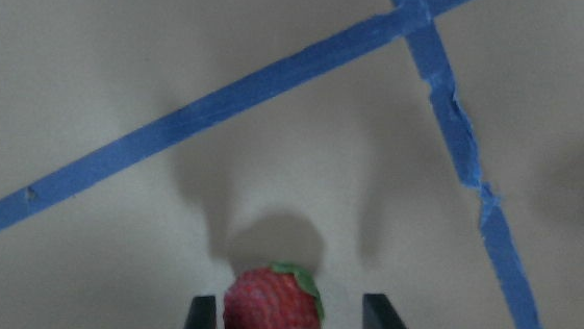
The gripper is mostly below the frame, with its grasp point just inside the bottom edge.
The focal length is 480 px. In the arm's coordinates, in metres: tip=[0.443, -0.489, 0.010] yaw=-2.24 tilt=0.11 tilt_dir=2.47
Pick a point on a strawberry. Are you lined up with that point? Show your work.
Strawberry: at (273, 313)
Where the gripper would land: (289, 322)
Offset right in the picture ~ -0.006 m
Offset up in the picture ~ 0.006 m
Picture right, in the arm's axes = (cos(yaw), sin(yaw)) = (cos(-2.24), sin(-2.24)) = (-0.620, -0.784)
Picture up, in the arm's axes = (-sin(yaw), cos(yaw)) = (0.784, -0.620)
Move = offset right * picture right + offset up * picture up = -0.006 * (-0.620, -0.784) + 0.006 * (0.784, -0.620) = (0.008, 0.001) m
Target = tip + move = (0.443, -0.489) + (0.008, 0.001) = (0.451, -0.488) m
Distance to move = sqrt(0.008**2 + 0.001**2) = 0.008 m
Lined up (within 0.02 m)? 0.008 < 0.02, so yes
